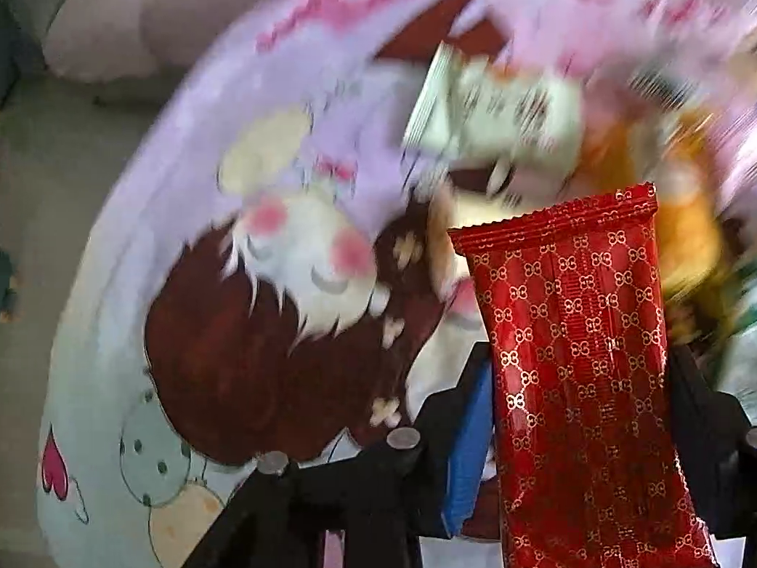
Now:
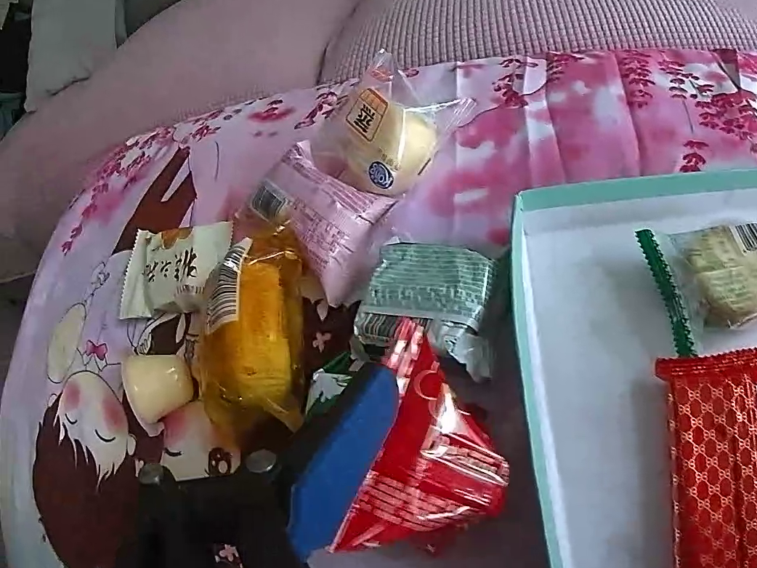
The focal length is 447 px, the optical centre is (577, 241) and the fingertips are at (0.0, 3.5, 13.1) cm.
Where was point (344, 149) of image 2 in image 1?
[717, 67]
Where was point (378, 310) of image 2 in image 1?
out of view
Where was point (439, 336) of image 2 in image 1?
out of view
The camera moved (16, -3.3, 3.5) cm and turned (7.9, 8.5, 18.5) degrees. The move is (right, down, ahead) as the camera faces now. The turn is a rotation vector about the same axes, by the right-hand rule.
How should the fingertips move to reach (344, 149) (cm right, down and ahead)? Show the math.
Same point in image 1: (717, 67)
Lens distortion: too large to triangulate
Depth by eye ≈ 23.0 cm
Right of the camera ≈ -13.5 cm
Down from the camera ≈ -5.3 cm
Offset = (right, down, depth) - fingertips = (-13.5, -5.3, 23.0) - (0.0, 3.5, 13.1) = (-13.5, -8.8, 9.9) cm
Would closing now pinch that exact spot? no
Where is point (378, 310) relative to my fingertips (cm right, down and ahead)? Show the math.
Same point in image 1: out of view, so can't triangulate
Depth by eye ≈ 17.9 cm
Right of the camera ≈ -8.6 cm
Down from the camera ≈ 3.0 cm
Offset = (right, down, depth) - fingertips = (-8.6, 3.0, 17.9) - (0.0, 3.5, 13.1) = (-8.6, -0.5, 4.8) cm
Would closing now pinch that exact spot? no
